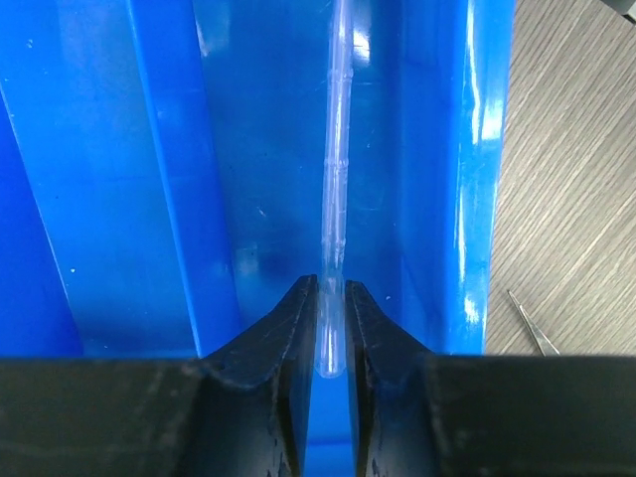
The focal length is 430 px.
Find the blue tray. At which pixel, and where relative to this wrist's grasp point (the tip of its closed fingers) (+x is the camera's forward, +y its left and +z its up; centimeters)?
(162,149), offset (-2.0, 5.0, 4.4)

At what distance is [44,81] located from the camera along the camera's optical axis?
174mm

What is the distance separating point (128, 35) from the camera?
16.7 centimetres

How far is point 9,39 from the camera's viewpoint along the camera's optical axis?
0.168 metres

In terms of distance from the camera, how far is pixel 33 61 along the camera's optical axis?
17.1 centimetres

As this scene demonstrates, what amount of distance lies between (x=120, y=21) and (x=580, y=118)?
0.625 feet

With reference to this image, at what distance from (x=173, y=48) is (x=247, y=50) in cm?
3.5

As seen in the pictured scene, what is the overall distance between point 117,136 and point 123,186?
21 millimetres

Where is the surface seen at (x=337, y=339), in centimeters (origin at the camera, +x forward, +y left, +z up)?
(15.6, -0.7, -3.7)

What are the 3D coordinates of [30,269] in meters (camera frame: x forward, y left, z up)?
(0.186, 0.122, -0.013)

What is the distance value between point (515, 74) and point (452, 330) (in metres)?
0.116

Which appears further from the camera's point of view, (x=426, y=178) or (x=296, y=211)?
(x=296, y=211)

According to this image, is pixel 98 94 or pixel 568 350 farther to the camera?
pixel 568 350

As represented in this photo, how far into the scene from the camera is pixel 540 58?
6.69 inches

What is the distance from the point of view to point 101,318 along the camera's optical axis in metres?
0.213

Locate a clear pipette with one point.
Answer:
(336,169)

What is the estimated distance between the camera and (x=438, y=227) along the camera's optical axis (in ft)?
0.390

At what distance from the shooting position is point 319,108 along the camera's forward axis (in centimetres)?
17.4
